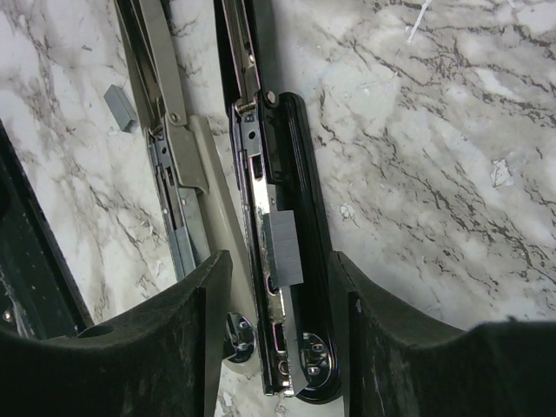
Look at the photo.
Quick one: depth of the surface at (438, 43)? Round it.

I'd estimate 0.16 m.

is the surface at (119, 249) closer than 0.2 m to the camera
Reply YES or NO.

NO

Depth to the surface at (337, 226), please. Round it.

0.19 m, roughly.

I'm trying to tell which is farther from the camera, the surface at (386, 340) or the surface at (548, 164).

The farther one is the surface at (548, 164).

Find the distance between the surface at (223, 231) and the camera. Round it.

Close to 0.22 m.

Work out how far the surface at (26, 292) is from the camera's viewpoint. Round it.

It's roughly 0.35 m from the lens.

